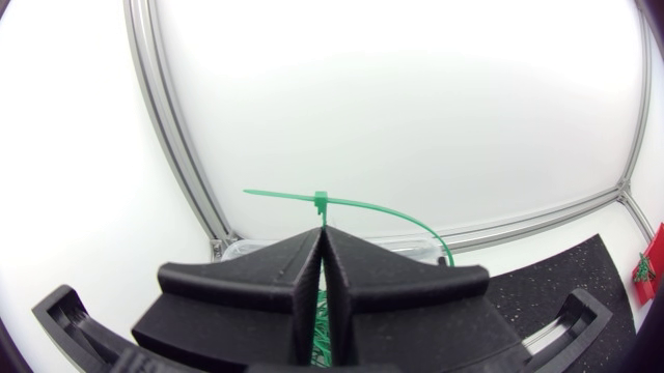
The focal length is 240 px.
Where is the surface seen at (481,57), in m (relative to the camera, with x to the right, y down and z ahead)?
(0.231, -0.161, 0.255)

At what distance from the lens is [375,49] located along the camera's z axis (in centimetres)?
27.5

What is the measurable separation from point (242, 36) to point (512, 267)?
2.099 ft

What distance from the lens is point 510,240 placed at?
389mm

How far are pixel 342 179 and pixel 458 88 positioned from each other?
9.34 inches

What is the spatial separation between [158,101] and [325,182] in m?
0.31

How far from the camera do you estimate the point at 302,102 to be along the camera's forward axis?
1.078 feet

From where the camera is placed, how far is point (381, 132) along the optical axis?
34.2 centimetres

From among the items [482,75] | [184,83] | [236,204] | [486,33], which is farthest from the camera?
[236,204]

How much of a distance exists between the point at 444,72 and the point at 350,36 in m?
0.14

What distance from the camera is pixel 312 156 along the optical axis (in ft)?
1.24

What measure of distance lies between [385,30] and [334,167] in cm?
22.4

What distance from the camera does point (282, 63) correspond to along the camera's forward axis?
29.8 cm

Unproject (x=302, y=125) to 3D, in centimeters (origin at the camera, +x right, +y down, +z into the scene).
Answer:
(-3.0, -6.5, 34.9)

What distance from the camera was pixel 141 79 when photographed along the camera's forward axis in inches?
10.34

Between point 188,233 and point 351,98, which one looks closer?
point 351,98

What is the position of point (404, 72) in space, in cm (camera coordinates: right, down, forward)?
(11.2, -13.2, 28.8)

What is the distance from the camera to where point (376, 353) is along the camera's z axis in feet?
0.09

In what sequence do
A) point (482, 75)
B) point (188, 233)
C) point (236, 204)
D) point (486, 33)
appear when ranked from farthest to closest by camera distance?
point (236, 204), point (188, 233), point (482, 75), point (486, 33)

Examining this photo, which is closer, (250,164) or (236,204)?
(250,164)

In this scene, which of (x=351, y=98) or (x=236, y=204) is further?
(x=236, y=204)

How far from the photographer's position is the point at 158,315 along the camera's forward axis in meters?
0.03

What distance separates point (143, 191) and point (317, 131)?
288mm
